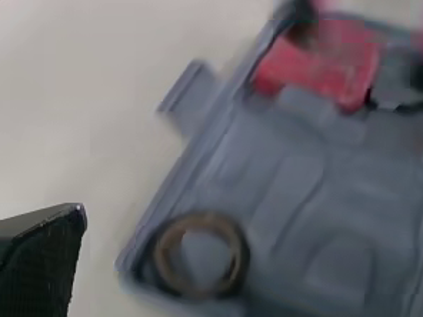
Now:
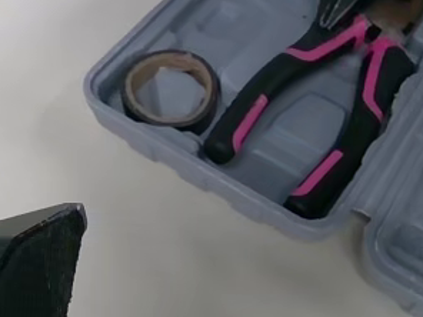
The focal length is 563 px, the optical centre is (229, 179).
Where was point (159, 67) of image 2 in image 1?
[184, 233]
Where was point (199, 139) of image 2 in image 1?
[241, 306]
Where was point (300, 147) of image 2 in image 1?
[339, 294]
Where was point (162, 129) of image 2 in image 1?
[202, 302]
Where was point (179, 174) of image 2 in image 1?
out of view
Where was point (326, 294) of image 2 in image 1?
out of view
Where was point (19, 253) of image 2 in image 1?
on the gripper
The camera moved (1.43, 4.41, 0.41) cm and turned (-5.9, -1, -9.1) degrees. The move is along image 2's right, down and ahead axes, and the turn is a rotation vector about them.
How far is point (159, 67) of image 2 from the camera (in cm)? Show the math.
Match in image 1: (184, 233)
Lens distortion: small
Corrected for the turn = (184, 233) rotated by (5.9, 1, 9.1) degrees = (191, 168)
Parallax in y = 168 - 67 = 101 px
Pixels from centre = 168 - 179 = -11 px
Depth = (focal length * move down - pixels from centre * move ahead) / parallax = (563 * 4.41 - (-11) * 0.41) / 101 = (2482.83 - (-4.51)) / 101 = 2487.34 / 101 = 24.6 cm
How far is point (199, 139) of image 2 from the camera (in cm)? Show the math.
Match in image 1: (241, 306)
Lens distortion: small
Corrected for the turn = (241, 306) rotated by (5.9, 1, 9.1) degrees = (235, 248)
Parallax in y = 248 - 139 = 109 px
Pixels from centre = 248 - 179 = 69 px
Depth = (focal length * move down - pixels from centre * move ahead) / parallax = (563 * 4.41 - 69 * 0.41) / 109 = (2482.83 - 28.29) / 109 = 2454.54 / 109 = 22.5 cm
